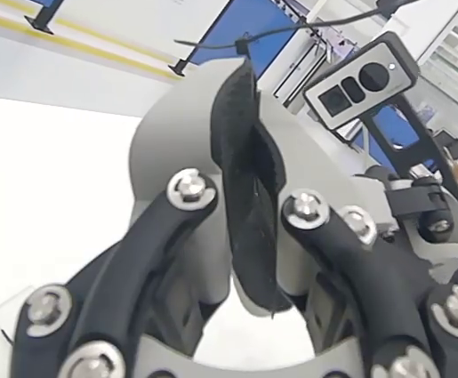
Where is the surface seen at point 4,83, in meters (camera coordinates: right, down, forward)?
(-0.945, -0.431, 1.746)

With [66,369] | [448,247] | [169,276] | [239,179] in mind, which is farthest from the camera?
[448,247]

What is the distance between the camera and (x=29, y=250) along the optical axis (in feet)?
1.20

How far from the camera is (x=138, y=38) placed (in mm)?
3049

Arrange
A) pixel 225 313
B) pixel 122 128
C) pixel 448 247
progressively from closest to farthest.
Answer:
pixel 448 247
pixel 225 313
pixel 122 128

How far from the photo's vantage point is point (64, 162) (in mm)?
487

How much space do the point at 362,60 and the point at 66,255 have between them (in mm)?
297

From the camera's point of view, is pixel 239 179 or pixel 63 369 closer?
pixel 63 369

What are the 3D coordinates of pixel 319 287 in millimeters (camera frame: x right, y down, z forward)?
(18, 19, 90)

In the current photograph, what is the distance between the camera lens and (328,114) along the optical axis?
0.833ft

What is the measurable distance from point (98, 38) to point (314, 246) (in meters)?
3.06

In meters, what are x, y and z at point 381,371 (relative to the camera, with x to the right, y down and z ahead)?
(0.021, 0.025, 0.064)

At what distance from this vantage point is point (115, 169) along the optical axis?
1.789 ft

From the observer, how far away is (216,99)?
108 millimetres

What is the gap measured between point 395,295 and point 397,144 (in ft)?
0.73

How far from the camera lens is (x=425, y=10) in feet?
13.02

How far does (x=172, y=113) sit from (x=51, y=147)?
42.9 centimetres

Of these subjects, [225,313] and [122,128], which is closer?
[225,313]

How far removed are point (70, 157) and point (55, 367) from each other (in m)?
0.46

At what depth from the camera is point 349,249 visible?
0.275 feet

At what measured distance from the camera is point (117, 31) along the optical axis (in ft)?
9.44

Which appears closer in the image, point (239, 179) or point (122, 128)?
point (239, 179)

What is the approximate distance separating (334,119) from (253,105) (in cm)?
14.5
